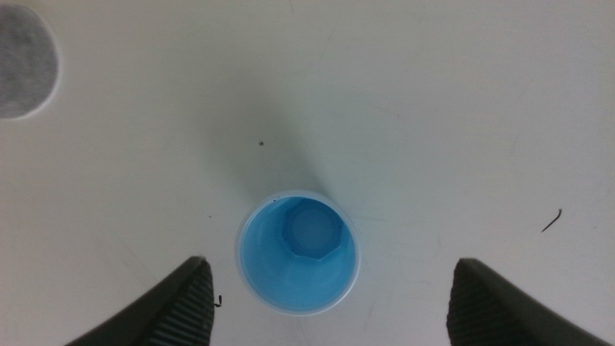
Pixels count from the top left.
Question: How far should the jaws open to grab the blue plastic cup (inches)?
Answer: approximately 2.8 inches

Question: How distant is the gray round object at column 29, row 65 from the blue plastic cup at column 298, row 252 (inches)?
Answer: approximately 9.6 inches

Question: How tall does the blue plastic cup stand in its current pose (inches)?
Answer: approximately 3.0 inches

